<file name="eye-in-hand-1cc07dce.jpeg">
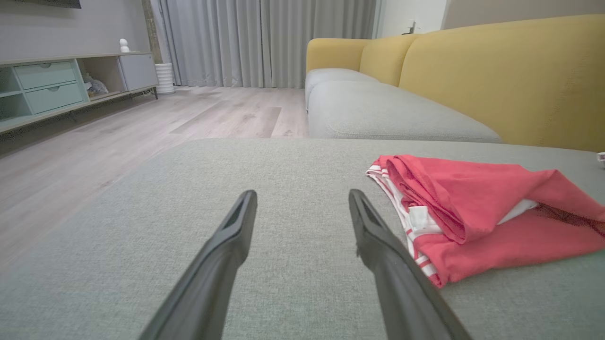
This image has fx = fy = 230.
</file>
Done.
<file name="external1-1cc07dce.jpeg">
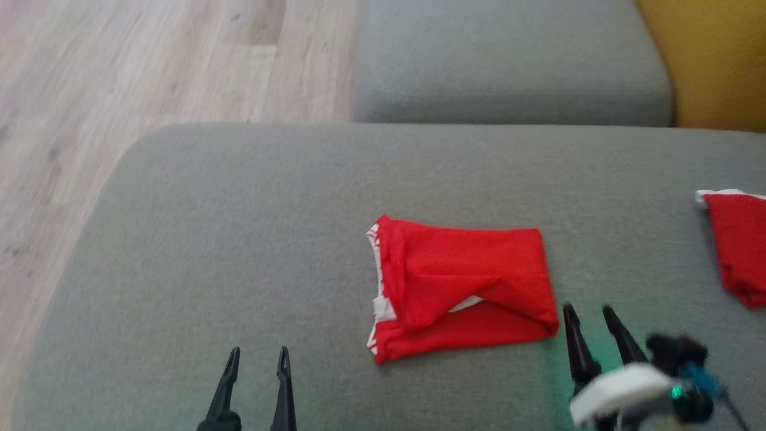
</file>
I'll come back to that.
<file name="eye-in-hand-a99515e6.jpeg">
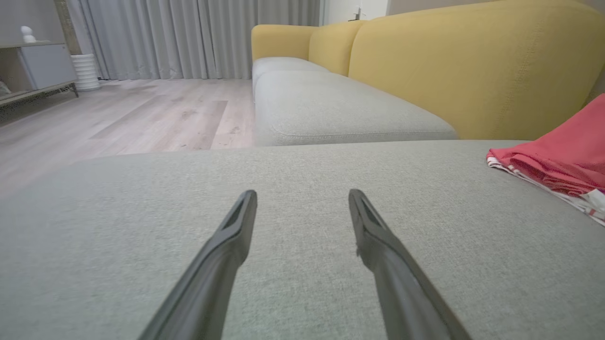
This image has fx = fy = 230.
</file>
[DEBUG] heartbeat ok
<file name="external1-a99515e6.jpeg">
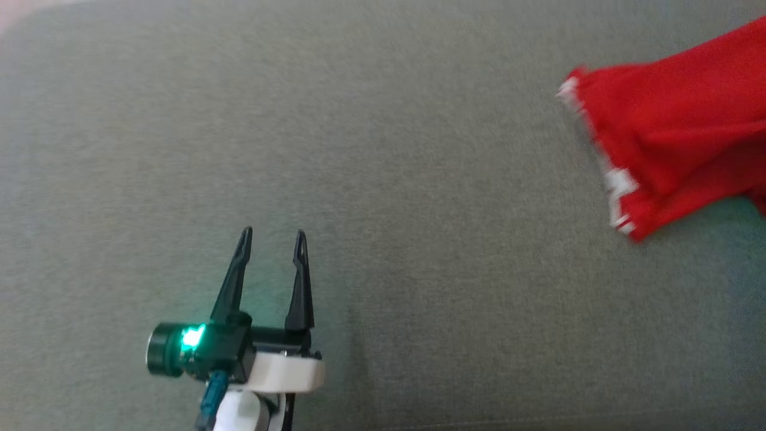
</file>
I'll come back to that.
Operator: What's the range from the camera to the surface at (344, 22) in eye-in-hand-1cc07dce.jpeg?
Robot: around 10.6 ft
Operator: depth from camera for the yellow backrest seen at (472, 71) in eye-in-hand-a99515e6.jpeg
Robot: around 2.1 ft
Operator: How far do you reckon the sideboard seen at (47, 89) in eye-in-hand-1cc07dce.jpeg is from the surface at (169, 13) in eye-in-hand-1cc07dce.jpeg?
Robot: around 8.0 ft
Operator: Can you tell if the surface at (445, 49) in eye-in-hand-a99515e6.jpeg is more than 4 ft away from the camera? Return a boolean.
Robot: false
